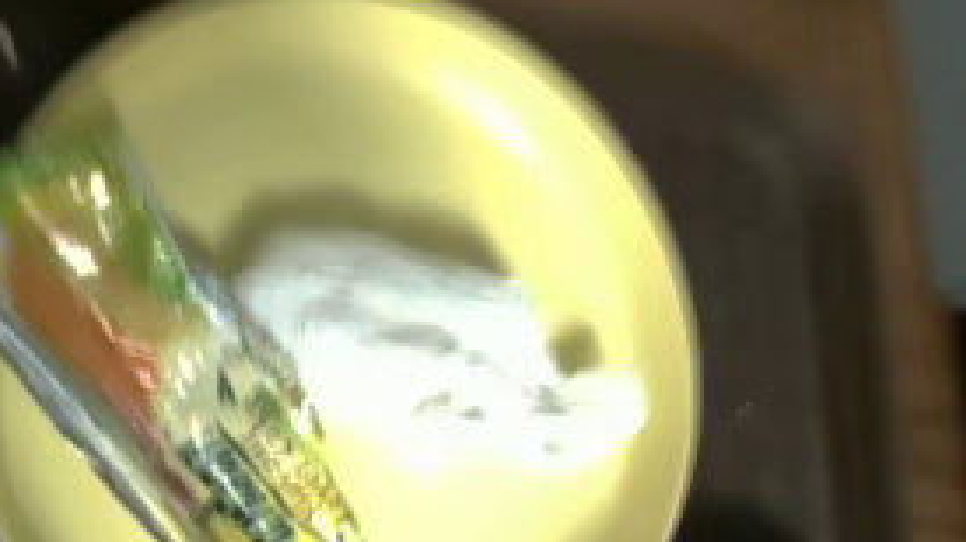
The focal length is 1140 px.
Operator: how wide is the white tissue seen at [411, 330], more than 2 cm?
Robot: yes
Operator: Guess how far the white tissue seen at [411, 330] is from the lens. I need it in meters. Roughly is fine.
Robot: around 0.26 m
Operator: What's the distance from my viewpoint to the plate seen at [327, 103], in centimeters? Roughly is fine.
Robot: around 29 cm
